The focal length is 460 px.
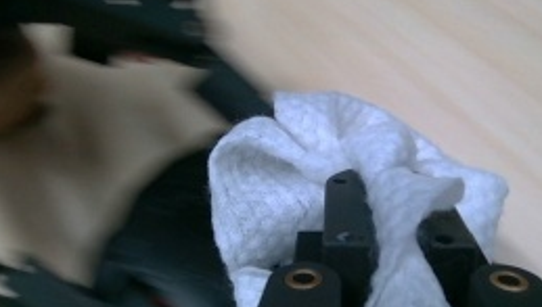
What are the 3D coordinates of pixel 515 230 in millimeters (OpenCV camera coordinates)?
(81, 26, 140)

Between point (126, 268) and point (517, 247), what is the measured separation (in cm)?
11.8

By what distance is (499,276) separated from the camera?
0.211 ft

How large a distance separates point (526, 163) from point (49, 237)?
0.572 feet

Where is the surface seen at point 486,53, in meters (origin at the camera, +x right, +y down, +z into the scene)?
(0.093, -0.044, 0.188)

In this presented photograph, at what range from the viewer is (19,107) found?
0.659 ft

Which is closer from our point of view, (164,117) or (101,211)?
(101,211)

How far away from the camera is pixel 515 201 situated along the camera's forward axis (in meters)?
0.15

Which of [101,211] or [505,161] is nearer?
[505,161]

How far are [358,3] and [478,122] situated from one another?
89 mm

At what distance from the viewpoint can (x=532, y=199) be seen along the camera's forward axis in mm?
145

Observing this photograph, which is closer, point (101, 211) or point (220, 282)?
point (220, 282)

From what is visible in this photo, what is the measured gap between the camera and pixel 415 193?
8.5 cm

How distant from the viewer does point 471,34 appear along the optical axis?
0.20m

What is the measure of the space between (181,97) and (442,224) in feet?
0.49

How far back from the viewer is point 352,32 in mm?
210

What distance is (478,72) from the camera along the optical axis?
18.2 centimetres

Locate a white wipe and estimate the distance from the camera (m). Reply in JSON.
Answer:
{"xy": [360, 136], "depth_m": 0.094}
